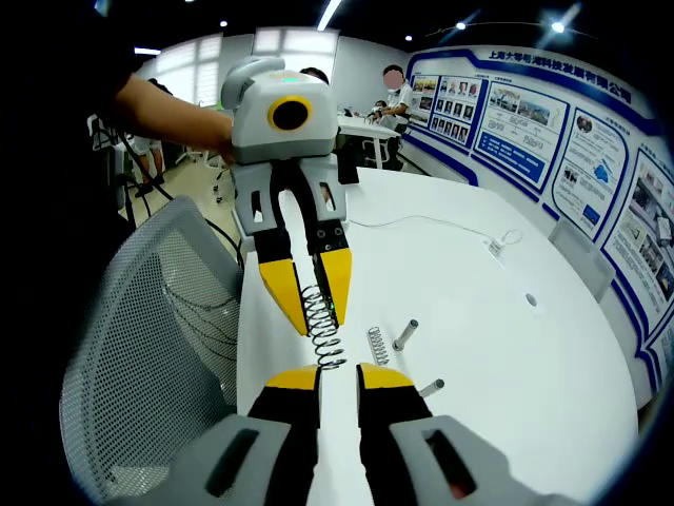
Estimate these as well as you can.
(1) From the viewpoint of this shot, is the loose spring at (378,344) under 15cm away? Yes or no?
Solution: No.
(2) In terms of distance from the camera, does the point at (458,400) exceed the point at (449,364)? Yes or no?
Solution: No.
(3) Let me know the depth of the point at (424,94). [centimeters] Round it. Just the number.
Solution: 291
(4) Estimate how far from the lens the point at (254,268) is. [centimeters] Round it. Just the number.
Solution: 35
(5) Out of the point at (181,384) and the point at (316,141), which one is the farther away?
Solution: point at (181,384)
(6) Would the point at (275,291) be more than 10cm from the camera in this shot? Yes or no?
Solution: Yes.
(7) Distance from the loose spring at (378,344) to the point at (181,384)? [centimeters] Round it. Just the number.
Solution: 25
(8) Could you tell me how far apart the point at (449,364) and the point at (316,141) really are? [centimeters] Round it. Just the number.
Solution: 31
